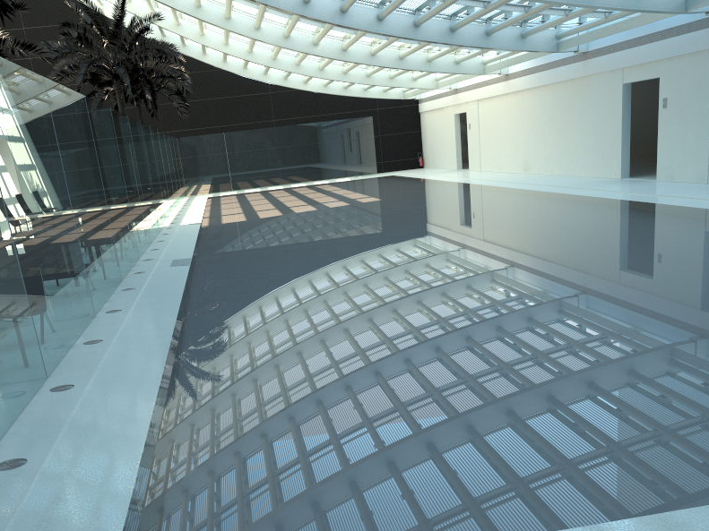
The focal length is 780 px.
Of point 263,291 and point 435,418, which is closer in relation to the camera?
point 435,418

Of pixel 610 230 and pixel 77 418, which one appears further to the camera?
pixel 610 230

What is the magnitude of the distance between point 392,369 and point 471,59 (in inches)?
935

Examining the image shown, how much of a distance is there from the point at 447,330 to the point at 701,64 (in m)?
13.1

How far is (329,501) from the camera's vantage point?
3775mm

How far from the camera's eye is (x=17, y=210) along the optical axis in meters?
6.80

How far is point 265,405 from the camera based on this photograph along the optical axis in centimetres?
544

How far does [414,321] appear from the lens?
24.8ft

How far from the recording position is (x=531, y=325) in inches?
274

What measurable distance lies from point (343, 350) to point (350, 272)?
13.9 ft

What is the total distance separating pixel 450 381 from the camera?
557 cm

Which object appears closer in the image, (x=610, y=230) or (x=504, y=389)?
(x=504, y=389)

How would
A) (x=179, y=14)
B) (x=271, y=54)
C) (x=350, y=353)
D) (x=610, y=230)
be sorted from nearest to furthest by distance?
(x=350, y=353) → (x=610, y=230) → (x=179, y=14) → (x=271, y=54)

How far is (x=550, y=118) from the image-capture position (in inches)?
1001

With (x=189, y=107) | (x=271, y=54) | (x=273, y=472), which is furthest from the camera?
(x=189, y=107)

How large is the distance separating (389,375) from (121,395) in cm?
210

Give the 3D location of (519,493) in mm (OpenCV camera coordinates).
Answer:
(801, 1088, 3653)

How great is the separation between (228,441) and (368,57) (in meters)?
24.2

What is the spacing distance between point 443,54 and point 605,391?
22.4 meters

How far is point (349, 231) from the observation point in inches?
637

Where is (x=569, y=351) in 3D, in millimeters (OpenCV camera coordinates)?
(1650, 654, 6017)

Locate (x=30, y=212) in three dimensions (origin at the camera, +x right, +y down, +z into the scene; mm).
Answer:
(-2913, -462, 7222)

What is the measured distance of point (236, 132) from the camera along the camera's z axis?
38.4 meters
